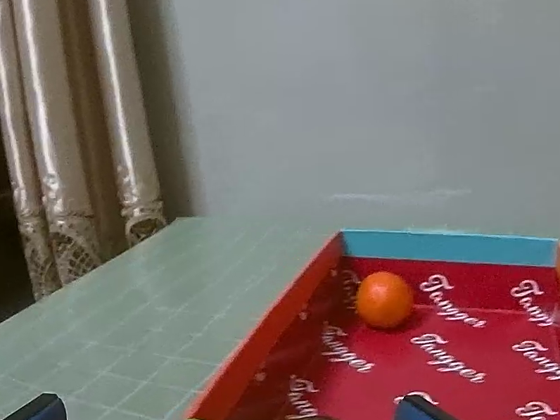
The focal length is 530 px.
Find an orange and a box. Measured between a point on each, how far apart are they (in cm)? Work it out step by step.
Orange: at (382, 293), depth ≈ 33.2 cm
Box: at (499, 341), depth ≈ 30.8 cm
Offset in the image plane ≈ 8.2 cm
Depth offset = 33.2 - 30.8 = 2.4 cm
Total distance = √(offset in the image plane² + depth offset²) = √(8.2² + 2.4²) = 8.5 cm
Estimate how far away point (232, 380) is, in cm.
22.4
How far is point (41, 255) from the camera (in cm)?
70.0
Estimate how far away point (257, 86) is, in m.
0.653
